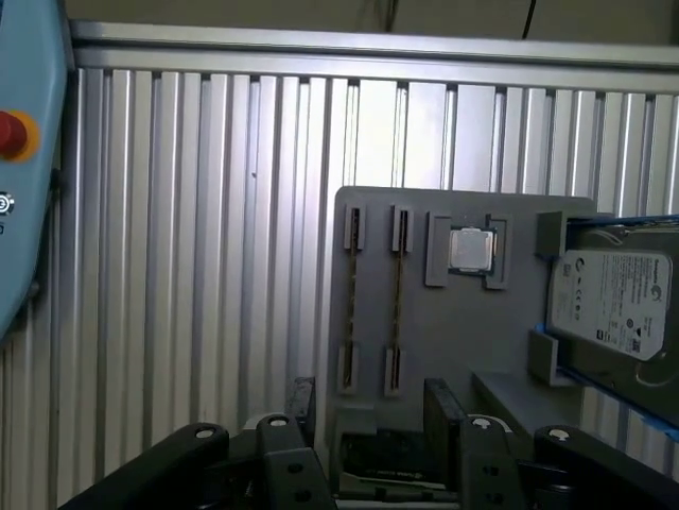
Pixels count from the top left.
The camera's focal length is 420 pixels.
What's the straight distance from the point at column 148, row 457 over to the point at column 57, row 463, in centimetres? 35.0 cm
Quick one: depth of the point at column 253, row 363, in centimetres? 34.3 cm
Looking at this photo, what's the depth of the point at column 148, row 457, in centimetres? 9.1 cm
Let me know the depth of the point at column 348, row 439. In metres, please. 0.298 m
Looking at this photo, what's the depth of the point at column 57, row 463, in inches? 13.8 in
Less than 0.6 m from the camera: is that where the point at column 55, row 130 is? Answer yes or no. yes
